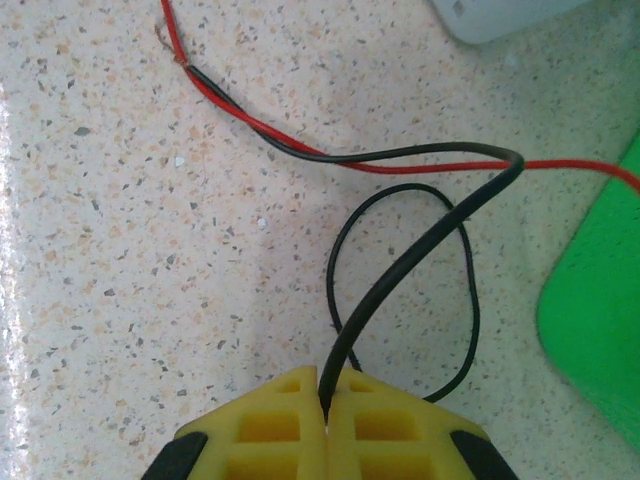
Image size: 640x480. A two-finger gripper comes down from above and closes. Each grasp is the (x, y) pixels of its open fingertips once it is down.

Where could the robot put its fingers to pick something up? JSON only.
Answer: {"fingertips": [[412, 143], [507, 168]]}

